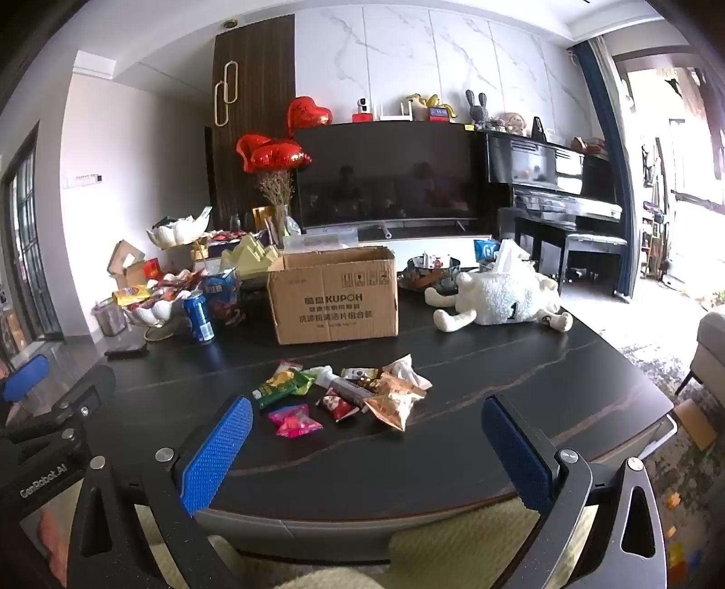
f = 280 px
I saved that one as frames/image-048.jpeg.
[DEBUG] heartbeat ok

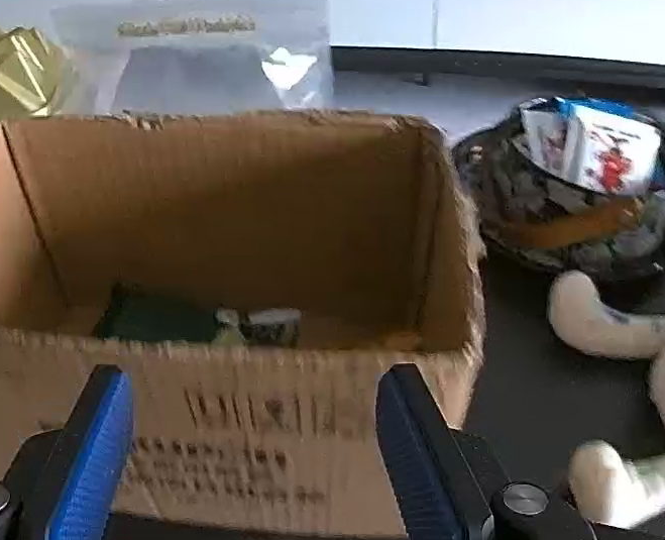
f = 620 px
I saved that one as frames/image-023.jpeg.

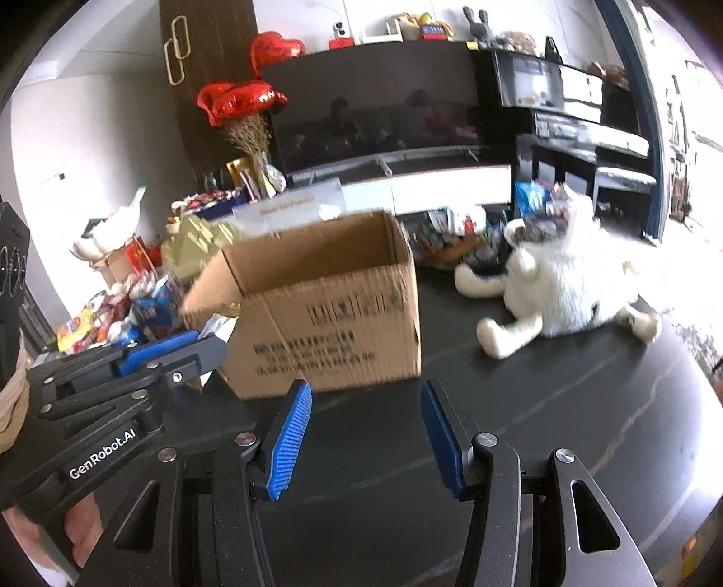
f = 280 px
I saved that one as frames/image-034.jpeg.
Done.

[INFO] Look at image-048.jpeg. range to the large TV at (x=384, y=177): 67 inches
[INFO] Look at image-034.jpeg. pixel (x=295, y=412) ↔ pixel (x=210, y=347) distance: 3 inches
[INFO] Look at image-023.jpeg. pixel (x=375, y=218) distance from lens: 13 inches
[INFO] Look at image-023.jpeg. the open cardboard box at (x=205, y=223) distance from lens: 13 inches
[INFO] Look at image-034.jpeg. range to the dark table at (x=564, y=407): 9 inches
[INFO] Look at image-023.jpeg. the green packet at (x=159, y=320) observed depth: 14 inches
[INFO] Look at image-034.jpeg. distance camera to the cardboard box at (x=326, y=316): 10 inches
